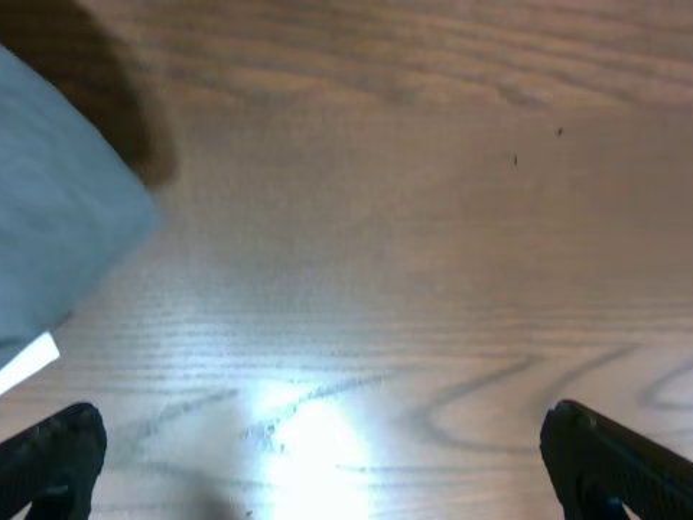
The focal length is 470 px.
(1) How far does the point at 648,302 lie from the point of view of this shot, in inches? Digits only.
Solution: 14.6
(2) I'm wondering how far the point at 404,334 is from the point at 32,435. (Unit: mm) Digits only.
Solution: 269
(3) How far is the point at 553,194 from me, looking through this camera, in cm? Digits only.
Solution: 33.7
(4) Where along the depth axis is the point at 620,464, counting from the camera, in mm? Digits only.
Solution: 74
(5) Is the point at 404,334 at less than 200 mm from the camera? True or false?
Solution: false
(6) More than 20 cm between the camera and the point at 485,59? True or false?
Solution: true
